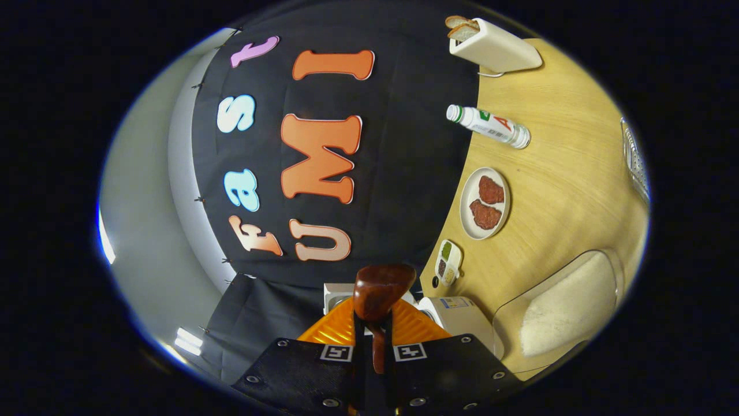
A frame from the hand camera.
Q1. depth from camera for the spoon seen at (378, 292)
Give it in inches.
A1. about 3 inches

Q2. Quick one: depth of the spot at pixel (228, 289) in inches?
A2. about 38 inches

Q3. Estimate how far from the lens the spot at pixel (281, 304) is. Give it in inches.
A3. about 37 inches

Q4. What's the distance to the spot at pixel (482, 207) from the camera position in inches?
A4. about 18 inches

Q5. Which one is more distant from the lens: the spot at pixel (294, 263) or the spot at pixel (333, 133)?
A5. the spot at pixel (294, 263)

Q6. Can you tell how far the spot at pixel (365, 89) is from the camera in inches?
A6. about 20 inches

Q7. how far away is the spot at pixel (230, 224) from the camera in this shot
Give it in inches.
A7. about 33 inches

